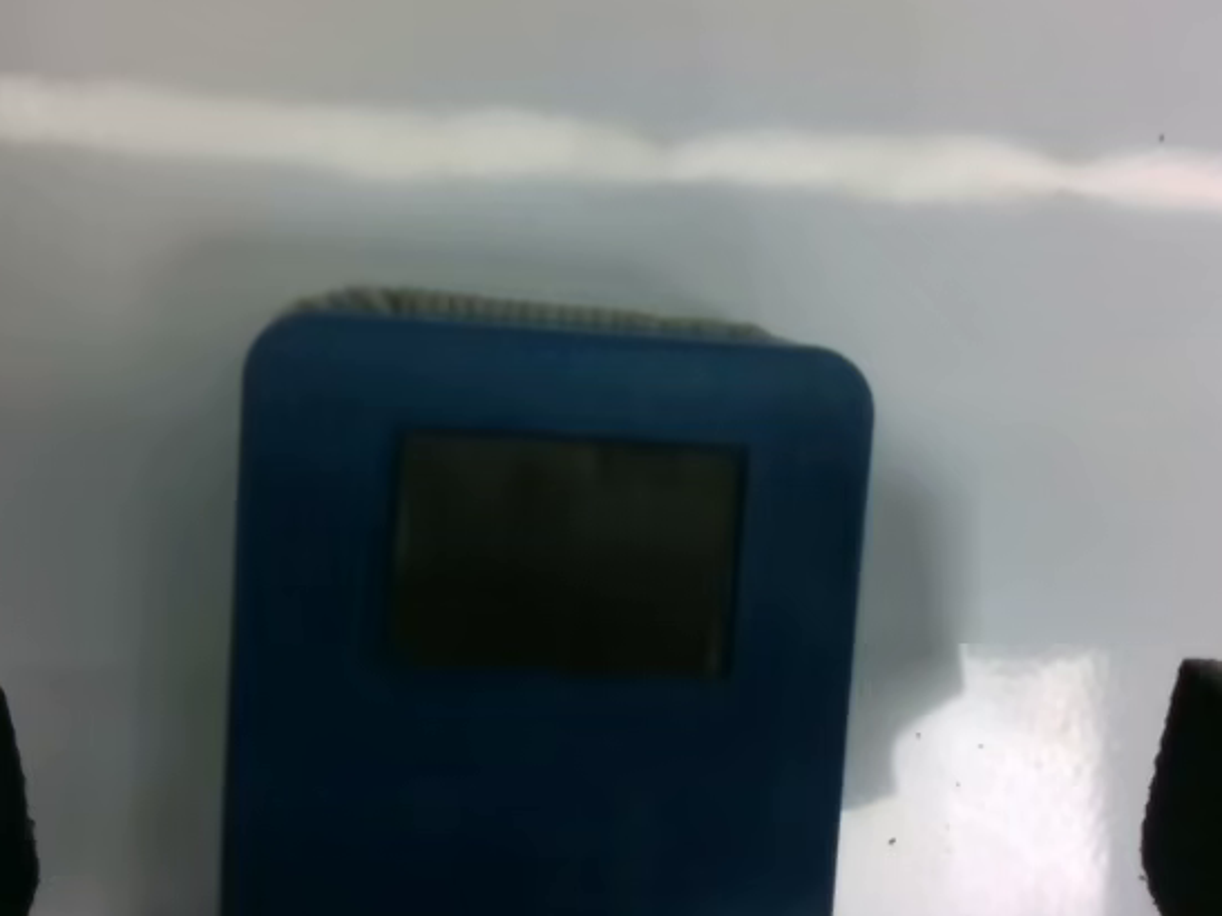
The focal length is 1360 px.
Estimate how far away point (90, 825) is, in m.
0.134
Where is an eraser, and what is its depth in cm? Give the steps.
Position in the image: (546, 669)
Opposite edges: (234, 641), (850, 668)
Size in pixels = sqrt((850 - 234)**2 + (668 - 641)**2) = 617 px
Real size ~ 5.1 cm
Depth = focal length * real size / size in pixels = 1360 * 5.1 / 617 = 11.2 cm
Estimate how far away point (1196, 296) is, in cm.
14.2
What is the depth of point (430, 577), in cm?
11.0
